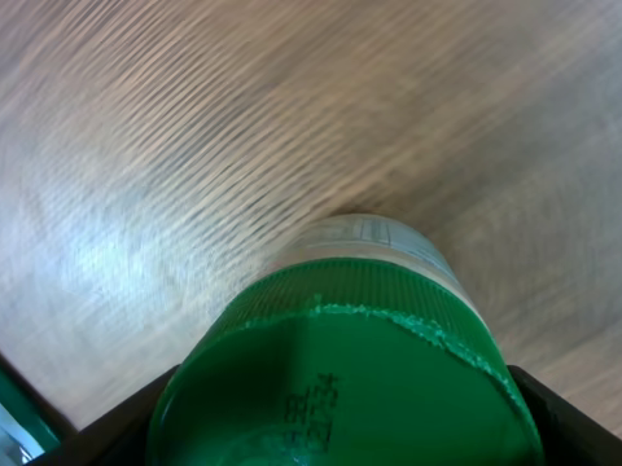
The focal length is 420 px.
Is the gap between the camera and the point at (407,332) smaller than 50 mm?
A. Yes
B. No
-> B
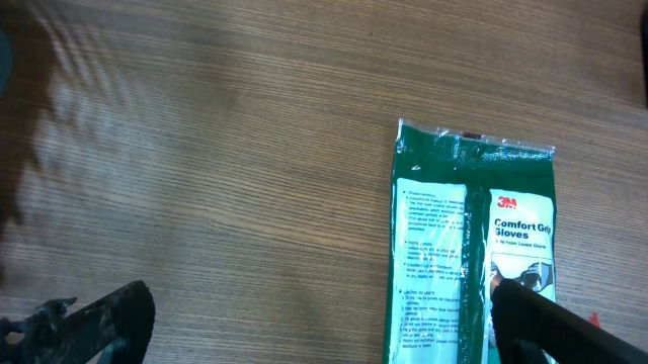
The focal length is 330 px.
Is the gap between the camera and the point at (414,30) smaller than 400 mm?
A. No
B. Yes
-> B
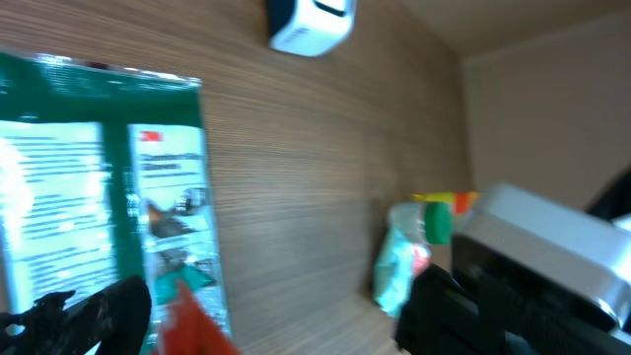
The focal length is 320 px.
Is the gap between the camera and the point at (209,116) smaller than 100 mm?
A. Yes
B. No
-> B
